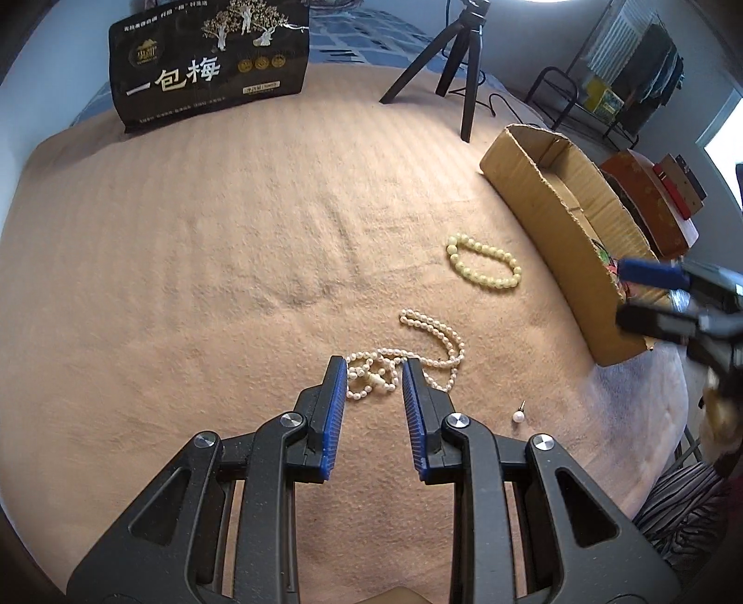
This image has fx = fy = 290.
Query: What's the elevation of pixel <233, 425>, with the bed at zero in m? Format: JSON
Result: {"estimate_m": 0.000}
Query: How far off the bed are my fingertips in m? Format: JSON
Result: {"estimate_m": 0.038}
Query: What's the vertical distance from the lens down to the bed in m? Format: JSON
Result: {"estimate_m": 0.167}
